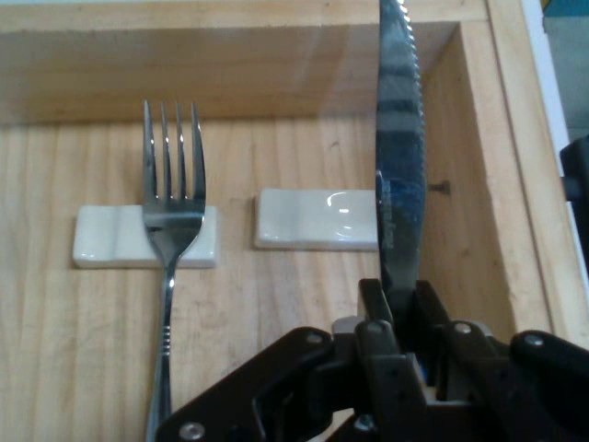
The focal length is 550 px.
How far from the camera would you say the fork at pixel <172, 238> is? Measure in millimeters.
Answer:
294 mm.
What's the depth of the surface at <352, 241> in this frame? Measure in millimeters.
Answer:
307 mm.
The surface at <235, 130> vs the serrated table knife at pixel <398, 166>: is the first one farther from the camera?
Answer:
Yes.
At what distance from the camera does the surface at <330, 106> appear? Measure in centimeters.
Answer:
33.1 cm.
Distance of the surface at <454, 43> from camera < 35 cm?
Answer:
Yes.
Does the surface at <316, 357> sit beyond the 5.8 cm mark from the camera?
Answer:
Yes.
